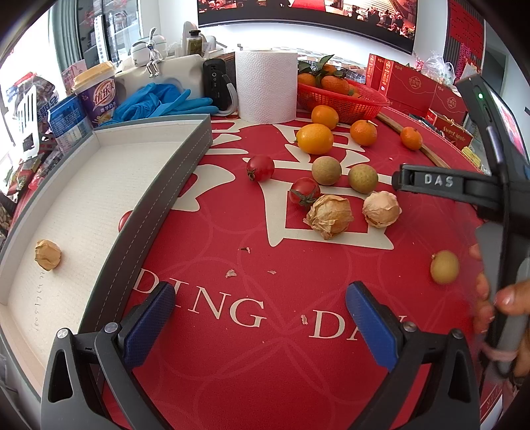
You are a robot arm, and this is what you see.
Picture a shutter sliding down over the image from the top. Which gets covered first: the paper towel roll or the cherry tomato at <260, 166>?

the paper towel roll

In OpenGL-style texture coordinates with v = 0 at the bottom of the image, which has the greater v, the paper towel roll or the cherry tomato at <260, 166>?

the paper towel roll

